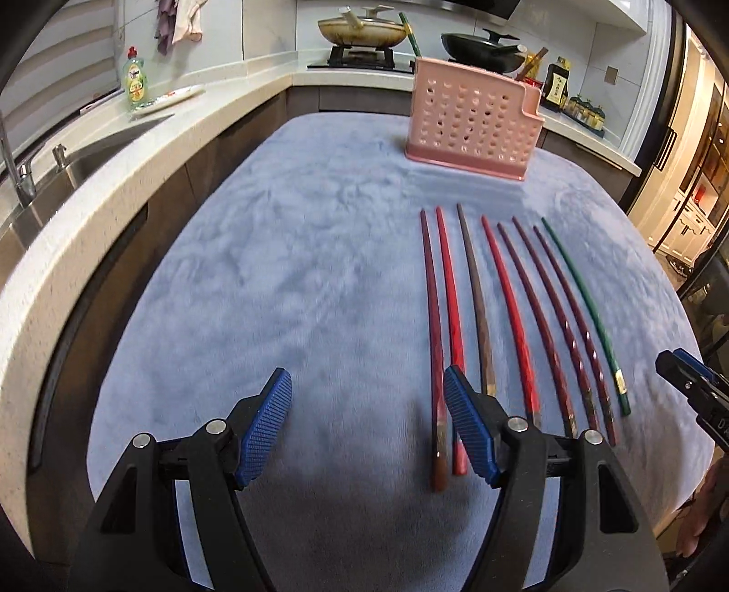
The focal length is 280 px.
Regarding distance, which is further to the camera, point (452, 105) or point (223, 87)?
point (223, 87)

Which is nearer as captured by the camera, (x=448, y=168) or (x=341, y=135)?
(x=448, y=168)

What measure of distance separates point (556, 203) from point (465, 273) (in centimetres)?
24.1

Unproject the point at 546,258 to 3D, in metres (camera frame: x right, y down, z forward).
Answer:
(0.181, -0.037, 0.238)

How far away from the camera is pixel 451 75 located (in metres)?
0.241

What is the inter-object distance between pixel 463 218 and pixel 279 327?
20.1cm

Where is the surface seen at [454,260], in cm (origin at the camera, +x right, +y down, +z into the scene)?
(7.5, -2.9, 22.5)

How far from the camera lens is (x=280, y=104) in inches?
23.27

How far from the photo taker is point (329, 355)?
0.550ft

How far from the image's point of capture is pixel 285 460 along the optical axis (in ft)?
0.416

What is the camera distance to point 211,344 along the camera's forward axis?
0.165m

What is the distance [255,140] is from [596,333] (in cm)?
64.4

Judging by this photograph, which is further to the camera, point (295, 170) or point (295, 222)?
point (295, 170)

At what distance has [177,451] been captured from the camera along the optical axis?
6.3 cm

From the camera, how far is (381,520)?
4.31 inches

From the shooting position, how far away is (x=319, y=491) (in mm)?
118

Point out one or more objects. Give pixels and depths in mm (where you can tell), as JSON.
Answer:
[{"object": "sink", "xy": [82, 155]}, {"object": "blue cloth", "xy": [296, 273], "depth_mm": 206}, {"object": "dish soap bottle", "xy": [137, 80]}, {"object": "pink perforated holder", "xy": [474, 123], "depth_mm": 286}]

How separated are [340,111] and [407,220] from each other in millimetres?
627
